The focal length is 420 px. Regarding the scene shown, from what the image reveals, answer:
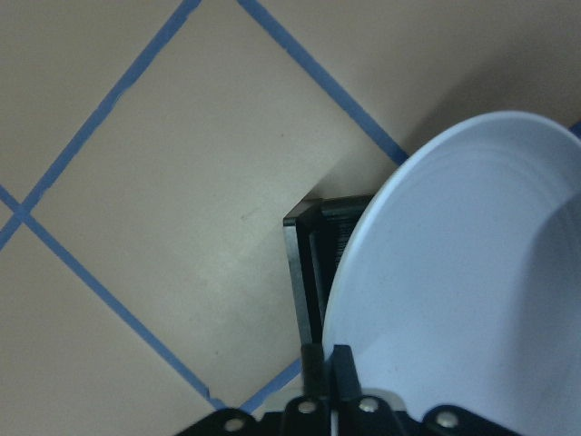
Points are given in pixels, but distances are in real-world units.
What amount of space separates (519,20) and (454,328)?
189mm

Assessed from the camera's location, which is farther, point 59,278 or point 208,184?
point 59,278

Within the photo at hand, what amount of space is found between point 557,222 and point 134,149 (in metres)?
0.273

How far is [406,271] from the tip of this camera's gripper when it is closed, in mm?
66

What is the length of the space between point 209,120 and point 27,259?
186 mm

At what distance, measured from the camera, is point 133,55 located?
0.291 m

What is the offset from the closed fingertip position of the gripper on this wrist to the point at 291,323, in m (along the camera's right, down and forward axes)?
(-0.013, 0.019, 0.148)

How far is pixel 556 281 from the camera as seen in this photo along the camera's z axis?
0.227 m

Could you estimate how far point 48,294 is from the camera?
0.337 m

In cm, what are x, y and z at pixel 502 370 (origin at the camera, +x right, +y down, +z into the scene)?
(11.0, 7.9, 22.0)

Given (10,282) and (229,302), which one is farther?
(10,282)

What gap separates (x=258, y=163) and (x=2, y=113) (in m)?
0.197

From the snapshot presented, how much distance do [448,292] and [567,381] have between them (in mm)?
87

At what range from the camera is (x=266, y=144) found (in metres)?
0.290

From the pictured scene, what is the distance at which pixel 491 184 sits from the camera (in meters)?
0.208

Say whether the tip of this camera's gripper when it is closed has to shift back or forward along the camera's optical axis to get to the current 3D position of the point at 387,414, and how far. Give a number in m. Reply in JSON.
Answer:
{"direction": "back", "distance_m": 0.051}

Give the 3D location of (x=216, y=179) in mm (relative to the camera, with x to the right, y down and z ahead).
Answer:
(-54, -29, 299)

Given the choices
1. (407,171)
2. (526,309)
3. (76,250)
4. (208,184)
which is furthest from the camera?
(76,250)

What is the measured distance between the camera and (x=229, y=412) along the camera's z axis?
10.8 cm

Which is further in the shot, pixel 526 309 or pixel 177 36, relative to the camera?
pixel 177 36

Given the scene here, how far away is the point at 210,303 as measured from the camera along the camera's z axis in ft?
1.044

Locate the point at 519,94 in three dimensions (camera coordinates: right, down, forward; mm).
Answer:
(140, -77, 260)

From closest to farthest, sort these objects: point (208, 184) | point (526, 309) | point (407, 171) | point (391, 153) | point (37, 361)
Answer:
point (407, 171)
point (526, 309)
point (391, 153)
point (208, 184)
point (37, 361)

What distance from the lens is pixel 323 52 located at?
0.274 m

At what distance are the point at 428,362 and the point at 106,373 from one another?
264mm

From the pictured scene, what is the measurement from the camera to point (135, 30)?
0.288 m

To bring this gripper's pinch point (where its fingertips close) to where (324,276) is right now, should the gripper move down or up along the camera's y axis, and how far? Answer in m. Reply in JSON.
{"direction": "up", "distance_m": 0.028}
